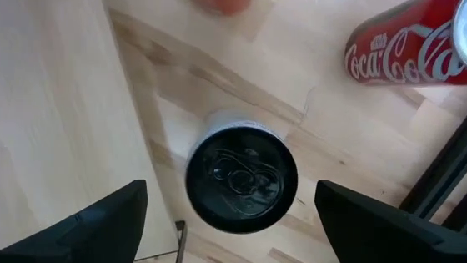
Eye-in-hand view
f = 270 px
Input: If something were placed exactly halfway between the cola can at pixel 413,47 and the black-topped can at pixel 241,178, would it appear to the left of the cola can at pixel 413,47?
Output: Yes.
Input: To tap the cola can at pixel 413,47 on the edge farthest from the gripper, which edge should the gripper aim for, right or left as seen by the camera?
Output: Right.
